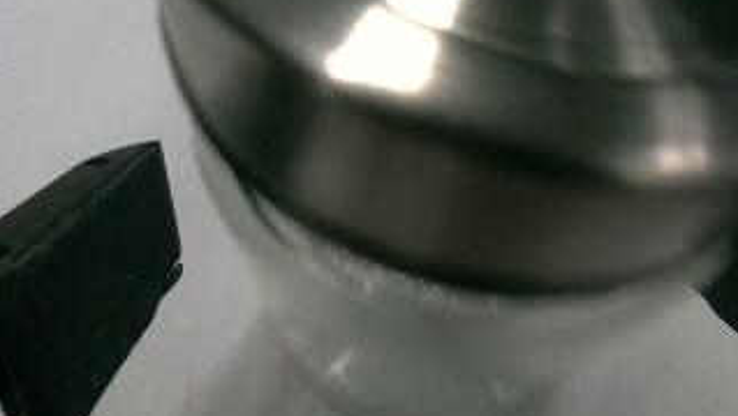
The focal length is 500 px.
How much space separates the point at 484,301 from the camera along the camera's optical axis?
11.9 centimetres

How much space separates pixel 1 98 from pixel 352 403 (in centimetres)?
15.2

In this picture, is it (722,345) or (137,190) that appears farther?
(722,345)

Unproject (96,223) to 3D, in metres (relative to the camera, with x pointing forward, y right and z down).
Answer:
(0.067, -0.035, 0.002)

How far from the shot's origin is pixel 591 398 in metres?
0.121

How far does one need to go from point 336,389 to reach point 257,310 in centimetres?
3.3

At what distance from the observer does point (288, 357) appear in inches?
4.63

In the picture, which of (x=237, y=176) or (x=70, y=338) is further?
(x=237, y=176)

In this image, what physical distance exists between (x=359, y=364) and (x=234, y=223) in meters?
0.054

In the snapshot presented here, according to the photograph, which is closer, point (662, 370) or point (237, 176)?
point (662, 370)

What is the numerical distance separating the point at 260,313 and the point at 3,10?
0.158 meters

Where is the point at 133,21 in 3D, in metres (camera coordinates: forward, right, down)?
(0.187, -0.086, -0.068)

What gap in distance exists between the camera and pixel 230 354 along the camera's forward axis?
126 mm

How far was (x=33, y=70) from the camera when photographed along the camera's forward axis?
0.569ft

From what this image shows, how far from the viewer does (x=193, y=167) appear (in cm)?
15.0

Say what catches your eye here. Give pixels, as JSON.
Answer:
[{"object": "shiny metal lid", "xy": [551, 105]}]

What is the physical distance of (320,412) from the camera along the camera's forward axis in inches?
4.70

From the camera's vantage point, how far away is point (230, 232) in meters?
0.133
